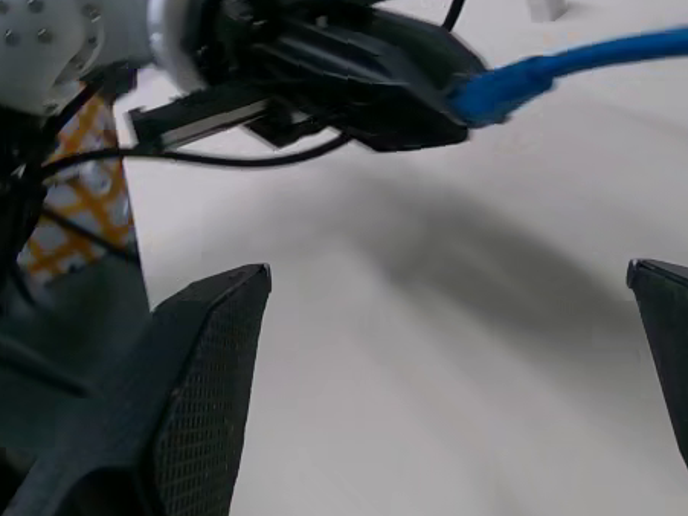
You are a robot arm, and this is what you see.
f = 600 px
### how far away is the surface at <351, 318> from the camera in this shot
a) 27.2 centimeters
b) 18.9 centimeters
a)

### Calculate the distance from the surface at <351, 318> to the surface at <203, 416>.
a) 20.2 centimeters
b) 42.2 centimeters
a)

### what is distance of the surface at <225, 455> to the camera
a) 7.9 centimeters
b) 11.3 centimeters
a)

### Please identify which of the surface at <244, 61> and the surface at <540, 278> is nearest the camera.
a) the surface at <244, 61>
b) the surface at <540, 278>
a)

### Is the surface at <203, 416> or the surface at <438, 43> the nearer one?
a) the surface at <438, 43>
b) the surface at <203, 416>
b)

